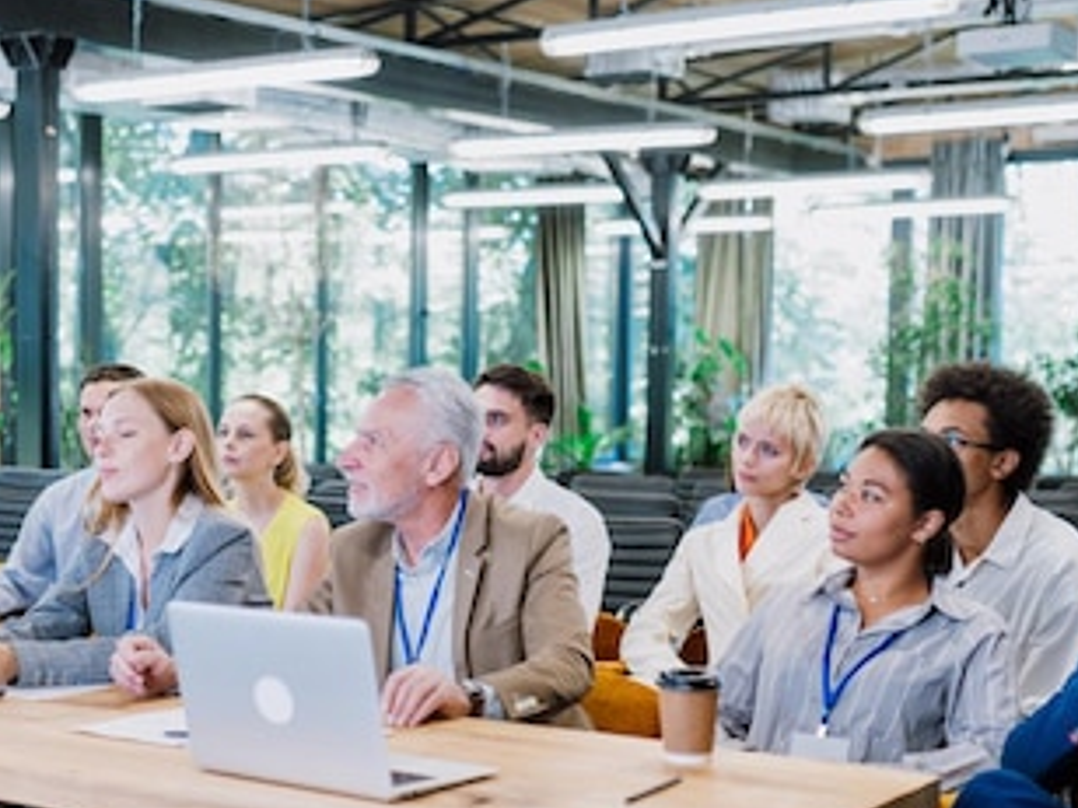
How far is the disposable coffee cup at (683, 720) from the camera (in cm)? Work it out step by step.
Edge pixels: (687, 666), (687, 764)
Real span ≈ 12.9 cm
Span in pixels = 764 - 666 = 98 px
Focal length ≈ 2050 px
Depth = focal length · real span / span in pixels = 2050 · 12.9 / 98 = 269.8 cm
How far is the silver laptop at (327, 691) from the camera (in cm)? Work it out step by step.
Edge pixels: (183, 736), (488, 770)
Real span ≈ 37.2 cm
Span in pixels = √((488 - 183)² + (770 - 736)²) = 307 px
Depth = focal length · real span / span in pixels = 2050 · 37.2 / 307 = 248.4 cm
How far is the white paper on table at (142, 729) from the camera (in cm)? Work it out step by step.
Edge pixels: (83, 731), (186, 718)
Real span ≈ 14.9 cm
Span in pixels = √((186 - 83)² + (731 - 718)²) = 104 px
Depth = focal length · real span / span in pixels = 2050 · 14.9 / 104 = 293.7 cm
